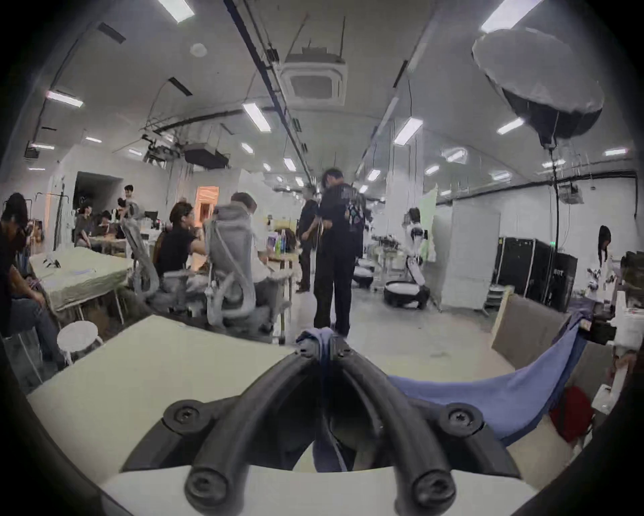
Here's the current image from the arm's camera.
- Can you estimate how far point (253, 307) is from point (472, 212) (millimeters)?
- My estimate is 3218 mm.
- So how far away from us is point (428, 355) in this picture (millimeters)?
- Depth: 758 mm.
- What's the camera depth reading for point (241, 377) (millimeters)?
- Maybe 545 mm.
